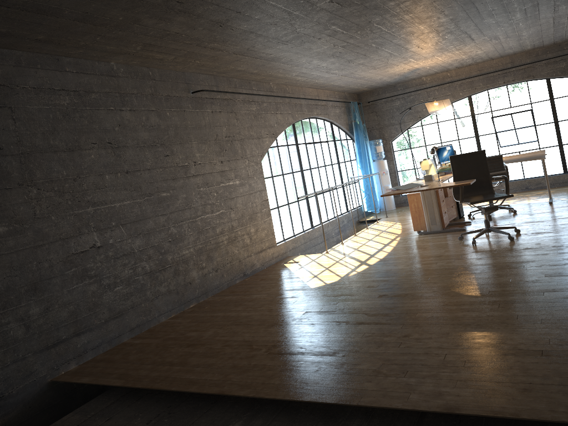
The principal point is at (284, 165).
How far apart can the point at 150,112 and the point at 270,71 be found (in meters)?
2.02

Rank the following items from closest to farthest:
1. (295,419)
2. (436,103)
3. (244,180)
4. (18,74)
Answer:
(295,419) < (18,74) < (244,180) < (436,103)

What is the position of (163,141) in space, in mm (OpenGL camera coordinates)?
(-1250, 247, -5097)

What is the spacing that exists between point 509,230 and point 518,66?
419 centimetres

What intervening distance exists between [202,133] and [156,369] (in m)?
2.87

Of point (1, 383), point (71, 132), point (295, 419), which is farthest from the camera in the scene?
point (71, 132)

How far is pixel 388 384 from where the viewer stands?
259 centimetres

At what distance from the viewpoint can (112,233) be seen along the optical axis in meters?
4.34

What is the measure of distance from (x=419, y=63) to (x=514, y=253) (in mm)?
4097

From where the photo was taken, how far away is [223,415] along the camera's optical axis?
2.75 m

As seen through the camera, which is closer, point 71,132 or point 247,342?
point 247,342

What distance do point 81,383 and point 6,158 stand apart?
5.62ft

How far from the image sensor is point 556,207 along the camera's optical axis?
687 centimetres

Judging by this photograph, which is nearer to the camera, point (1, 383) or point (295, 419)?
point (295, 419)

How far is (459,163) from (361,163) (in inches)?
149

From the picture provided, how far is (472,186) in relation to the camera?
590 cm

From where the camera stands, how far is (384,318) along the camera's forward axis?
3614mm

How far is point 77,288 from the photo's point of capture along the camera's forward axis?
3.95 metres

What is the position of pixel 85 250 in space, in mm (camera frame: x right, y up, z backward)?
(-1649, -707, -4071)

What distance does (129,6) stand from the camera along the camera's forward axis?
3.37 meters

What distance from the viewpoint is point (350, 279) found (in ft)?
16.3

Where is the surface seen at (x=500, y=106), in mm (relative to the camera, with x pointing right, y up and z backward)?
(9563, 2596, -21670)

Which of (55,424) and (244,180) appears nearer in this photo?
(55,424)
